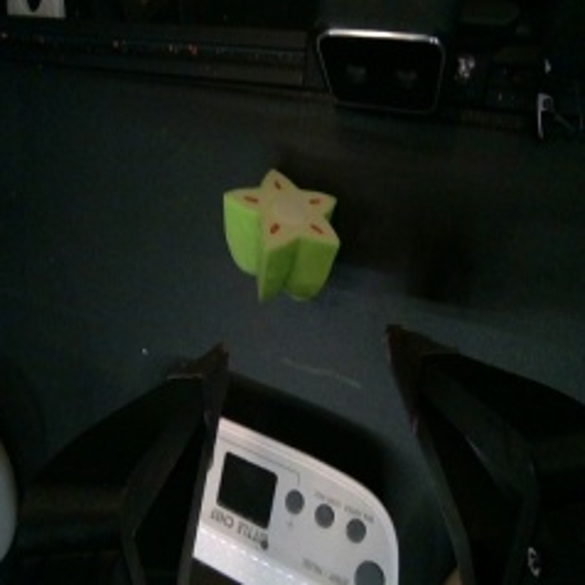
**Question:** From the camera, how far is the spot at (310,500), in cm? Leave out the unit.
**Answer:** 17.8

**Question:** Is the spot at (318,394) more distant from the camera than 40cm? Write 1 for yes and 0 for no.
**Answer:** 0

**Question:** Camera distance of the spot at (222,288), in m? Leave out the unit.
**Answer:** 0.207

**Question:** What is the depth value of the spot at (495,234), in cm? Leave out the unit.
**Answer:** 16.1

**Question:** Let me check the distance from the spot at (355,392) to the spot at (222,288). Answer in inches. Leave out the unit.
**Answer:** 3.2

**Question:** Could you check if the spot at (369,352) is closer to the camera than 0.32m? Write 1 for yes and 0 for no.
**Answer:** 1

